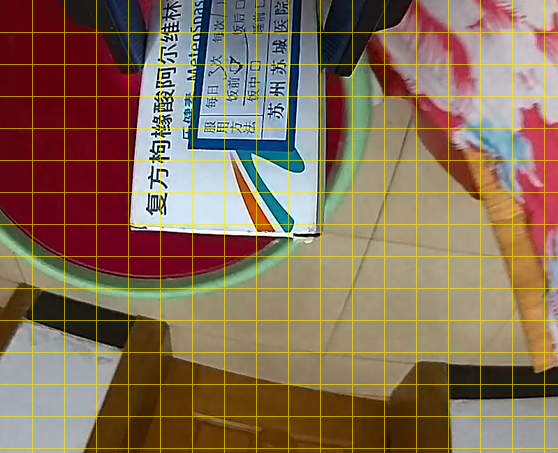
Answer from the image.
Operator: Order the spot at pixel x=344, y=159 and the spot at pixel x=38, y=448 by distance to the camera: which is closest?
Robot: the spot at pixel x=344, y=159
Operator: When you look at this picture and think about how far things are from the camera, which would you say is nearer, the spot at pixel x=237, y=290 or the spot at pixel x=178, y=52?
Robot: the spot at pixel x=178, y=52
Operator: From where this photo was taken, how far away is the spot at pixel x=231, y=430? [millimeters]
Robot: 1286 mm
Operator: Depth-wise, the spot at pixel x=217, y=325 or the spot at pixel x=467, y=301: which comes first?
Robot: the spot at pixel x=467, y=301
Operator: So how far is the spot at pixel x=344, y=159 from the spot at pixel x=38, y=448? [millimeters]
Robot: 1153 mm
